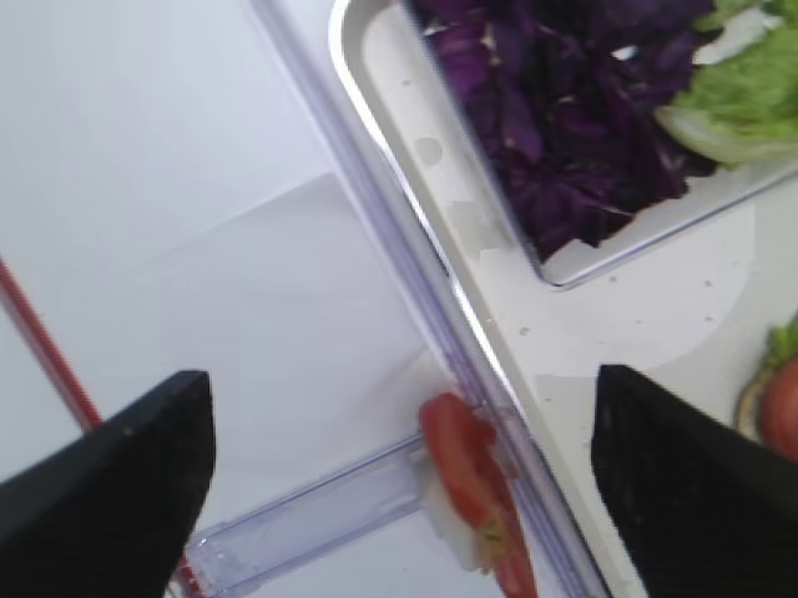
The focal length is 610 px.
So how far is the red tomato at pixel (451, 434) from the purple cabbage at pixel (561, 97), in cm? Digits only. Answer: 14.0
